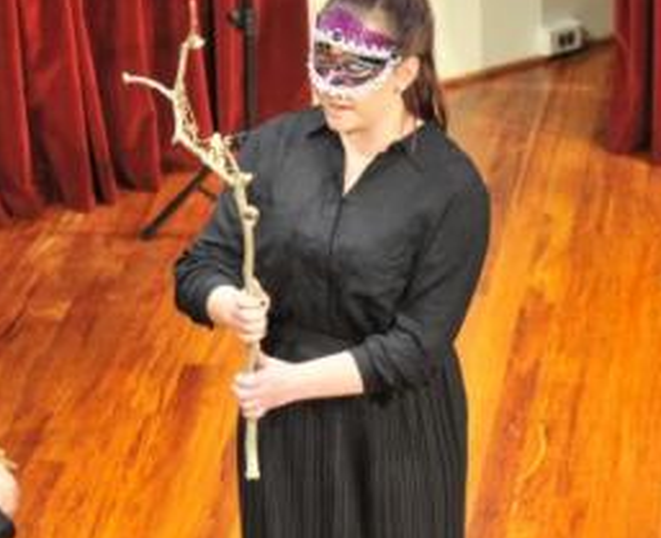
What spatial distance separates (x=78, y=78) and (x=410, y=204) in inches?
125

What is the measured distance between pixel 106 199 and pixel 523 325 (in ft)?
4.45

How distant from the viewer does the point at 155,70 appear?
22.1 ft

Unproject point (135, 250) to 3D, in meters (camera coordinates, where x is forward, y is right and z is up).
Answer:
(6.39, -0.47, 0.04)

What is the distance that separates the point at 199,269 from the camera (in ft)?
11.8

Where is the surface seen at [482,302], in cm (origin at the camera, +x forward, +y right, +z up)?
(597, 35, -8)

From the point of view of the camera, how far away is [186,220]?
658 centimetres

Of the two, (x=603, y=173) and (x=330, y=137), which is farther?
(x=603, y=173)

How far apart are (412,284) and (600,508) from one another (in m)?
1.59

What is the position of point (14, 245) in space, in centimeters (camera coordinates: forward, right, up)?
(644, -77, 6)

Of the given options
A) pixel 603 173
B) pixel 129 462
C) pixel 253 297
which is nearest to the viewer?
pixel 253 297

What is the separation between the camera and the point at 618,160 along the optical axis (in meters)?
6.91

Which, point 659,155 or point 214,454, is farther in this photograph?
point 659,155

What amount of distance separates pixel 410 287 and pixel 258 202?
24cm

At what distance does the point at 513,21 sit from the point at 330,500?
4.20m

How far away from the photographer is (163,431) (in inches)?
213

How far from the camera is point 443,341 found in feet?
11.6

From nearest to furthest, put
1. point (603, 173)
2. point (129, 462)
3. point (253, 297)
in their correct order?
point (253, 297)
point (129, 462)
point (603, 173)

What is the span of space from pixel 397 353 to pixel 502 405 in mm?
1988

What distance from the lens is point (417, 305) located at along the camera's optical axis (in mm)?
3528

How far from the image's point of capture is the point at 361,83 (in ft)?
11.3

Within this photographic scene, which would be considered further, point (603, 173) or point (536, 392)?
point (603, 173)

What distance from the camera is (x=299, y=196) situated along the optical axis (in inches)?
140
